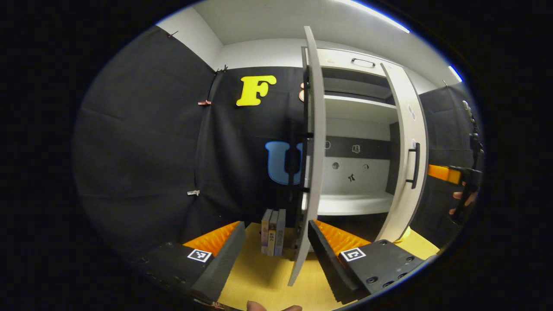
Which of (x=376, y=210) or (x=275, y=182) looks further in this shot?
(x=275, y=182)

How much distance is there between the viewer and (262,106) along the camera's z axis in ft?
3.048

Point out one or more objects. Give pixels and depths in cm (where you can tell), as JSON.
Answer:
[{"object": "pale wooden tabletop", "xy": [259, 276]}, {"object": "tall white two-door cabinet", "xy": [358, 129], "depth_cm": 63.8}]

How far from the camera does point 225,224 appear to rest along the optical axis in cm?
92.7

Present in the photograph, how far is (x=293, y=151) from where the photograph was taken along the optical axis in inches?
35.00

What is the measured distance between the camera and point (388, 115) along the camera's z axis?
456 millimetres

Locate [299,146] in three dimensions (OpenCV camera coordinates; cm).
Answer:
(15.2, -8.7, 88.7)

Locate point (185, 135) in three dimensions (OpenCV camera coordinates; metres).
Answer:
(-0.562, -0.157, 0.723)

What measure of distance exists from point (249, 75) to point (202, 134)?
2.171 ft

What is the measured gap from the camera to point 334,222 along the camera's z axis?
2.050 ft

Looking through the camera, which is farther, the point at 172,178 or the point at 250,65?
the point at 250,65

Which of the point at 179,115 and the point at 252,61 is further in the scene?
the point at 252,61

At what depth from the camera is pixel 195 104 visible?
75.8cm

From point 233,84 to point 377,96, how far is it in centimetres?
104.4

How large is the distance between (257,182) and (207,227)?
598 mm

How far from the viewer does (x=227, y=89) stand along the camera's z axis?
3.035ft

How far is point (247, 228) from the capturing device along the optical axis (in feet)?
2.632

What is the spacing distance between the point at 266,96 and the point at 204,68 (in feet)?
1.893
